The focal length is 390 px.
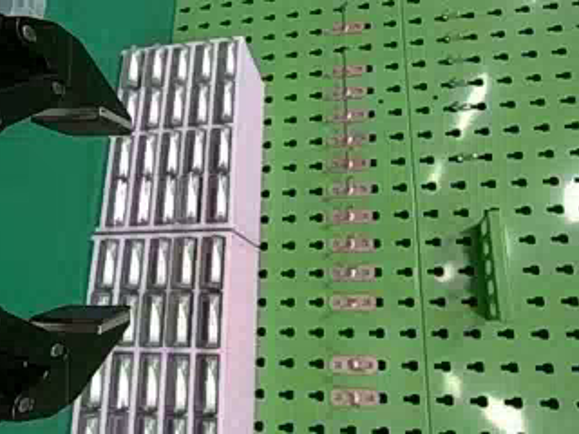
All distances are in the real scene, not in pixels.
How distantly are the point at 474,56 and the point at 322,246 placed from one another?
46.1 centimetres

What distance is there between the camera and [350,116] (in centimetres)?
74.3

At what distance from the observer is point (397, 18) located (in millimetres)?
779

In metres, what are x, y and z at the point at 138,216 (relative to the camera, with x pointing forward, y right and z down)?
(0.601, -0.231, -0.001)

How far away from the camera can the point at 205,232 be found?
56.8 centimetres

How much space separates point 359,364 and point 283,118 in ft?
1.550

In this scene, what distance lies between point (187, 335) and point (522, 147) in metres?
0.627

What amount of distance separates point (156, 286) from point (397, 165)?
45.1 cm

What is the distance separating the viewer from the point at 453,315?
0.620 m

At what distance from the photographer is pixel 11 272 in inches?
18.29

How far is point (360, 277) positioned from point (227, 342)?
0.253 m

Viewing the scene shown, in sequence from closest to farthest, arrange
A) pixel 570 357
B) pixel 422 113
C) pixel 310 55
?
pixel 570 357
pixel 422 113
pixel 310 55

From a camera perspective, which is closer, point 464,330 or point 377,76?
point 464,330

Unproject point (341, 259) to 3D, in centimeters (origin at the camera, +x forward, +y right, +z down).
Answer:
(67.6, 8.9, 7.4)

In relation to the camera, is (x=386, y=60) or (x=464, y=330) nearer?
(x=464, y=330)

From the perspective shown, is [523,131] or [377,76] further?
[377,76]

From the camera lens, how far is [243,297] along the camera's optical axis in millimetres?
610

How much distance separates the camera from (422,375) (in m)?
0.605

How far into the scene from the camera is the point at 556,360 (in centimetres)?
57.5

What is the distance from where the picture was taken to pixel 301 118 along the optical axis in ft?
2.500

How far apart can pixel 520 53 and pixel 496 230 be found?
374mm

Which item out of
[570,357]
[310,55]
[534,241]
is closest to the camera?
[570,357]

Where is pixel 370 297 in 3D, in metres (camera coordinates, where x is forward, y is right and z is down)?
(0.650, 0.135, 0.135)
